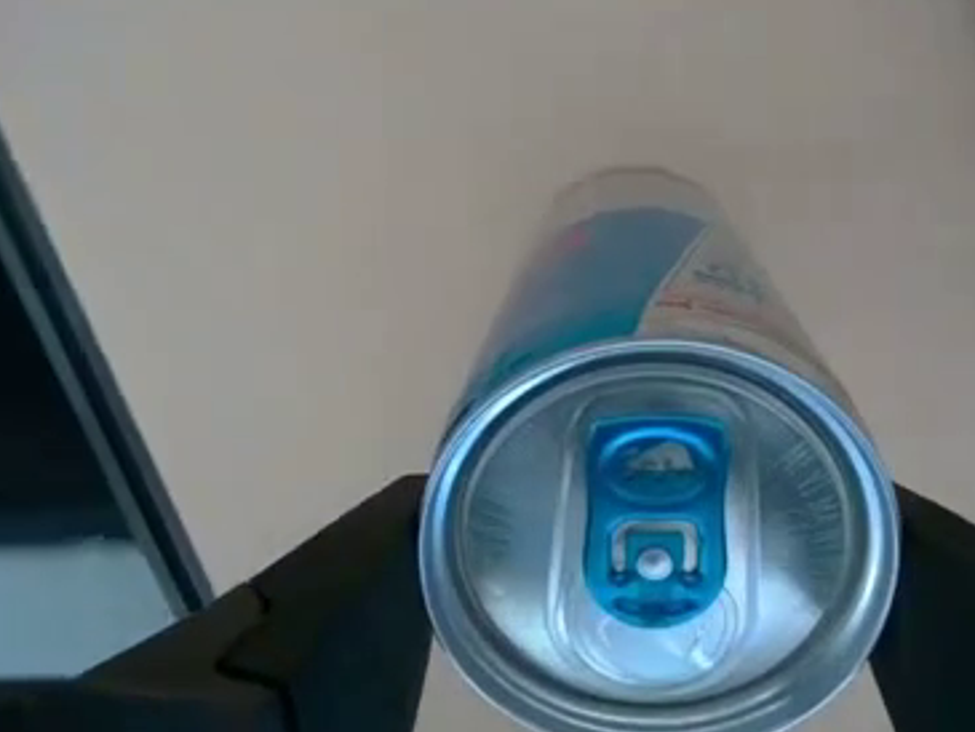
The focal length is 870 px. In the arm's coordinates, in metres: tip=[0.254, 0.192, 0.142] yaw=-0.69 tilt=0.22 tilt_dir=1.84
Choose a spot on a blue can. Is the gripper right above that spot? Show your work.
Blue can: at (663, 508)
Where the gripper would land: (652, 514)
Offset right in the image ≈ 0.002 m
Offset up in the image ≈ 0.008 m
Image right, in the arm's axes = (cos(yaw), sin(yaw)) = (cos(-0.69), sin(-0.69)) = (0.771, -0.637)
Image up, in the arm's axes = (-sin(yaw), cos(yaw)) = (0.637, 0.771)
Move = offset right × image right + offset up × image up = 0.002 × (0.771, -0.637) + 0.008 × (0.637, 0.771) = (0.007, 0.005) m
Goal = tip + move = (0.254, 0.192) + (0.007, 0.005) = (0.261, 0.197) m
Length of the move = √(0.007² + 0.005²) = 0.009 m
Lined up (within 0.02 m)? 0.009 < 0.02, so yes
